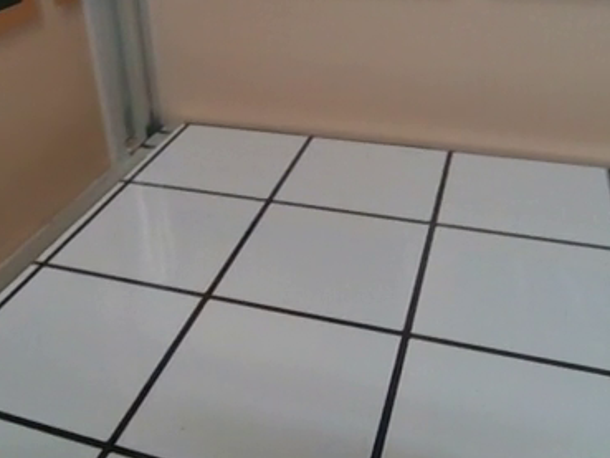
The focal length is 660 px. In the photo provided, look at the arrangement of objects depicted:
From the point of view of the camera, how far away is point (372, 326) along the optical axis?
309mm

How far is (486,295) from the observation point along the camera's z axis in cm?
33.1

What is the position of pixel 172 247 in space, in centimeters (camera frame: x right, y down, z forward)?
(-7.5, 1.0, 36.7)

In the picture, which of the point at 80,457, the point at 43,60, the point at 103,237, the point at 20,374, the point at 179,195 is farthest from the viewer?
the point at 43,60

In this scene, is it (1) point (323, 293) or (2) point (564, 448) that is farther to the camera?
(1) point (323, 293)

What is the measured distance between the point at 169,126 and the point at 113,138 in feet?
0.161

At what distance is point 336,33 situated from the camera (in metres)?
0.493

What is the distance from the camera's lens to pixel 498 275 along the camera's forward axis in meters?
0.345

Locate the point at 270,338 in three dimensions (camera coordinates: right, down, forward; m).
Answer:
(-0.016, 0.051, 0.302)

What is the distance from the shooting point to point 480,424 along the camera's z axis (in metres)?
0.261

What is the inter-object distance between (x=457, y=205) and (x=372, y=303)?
110 millimetres

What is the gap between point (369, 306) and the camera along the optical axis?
0.323 metres

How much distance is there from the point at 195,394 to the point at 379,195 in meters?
0.192

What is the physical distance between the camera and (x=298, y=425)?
25.8 cm

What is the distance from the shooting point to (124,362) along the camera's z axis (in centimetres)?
28.6

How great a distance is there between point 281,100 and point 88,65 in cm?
15.5

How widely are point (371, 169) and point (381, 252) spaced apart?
98 millimetres

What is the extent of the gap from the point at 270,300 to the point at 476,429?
116 mm

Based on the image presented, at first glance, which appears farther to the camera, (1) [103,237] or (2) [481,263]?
(1) [103,237]

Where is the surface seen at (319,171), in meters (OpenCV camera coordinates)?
(0.009, -0.038, 0.443)

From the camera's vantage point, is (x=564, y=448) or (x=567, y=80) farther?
(x=567, y=80)

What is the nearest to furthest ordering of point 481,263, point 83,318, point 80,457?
point 80,457 → point 83,318 → point 481,263

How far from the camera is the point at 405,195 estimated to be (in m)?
0.414
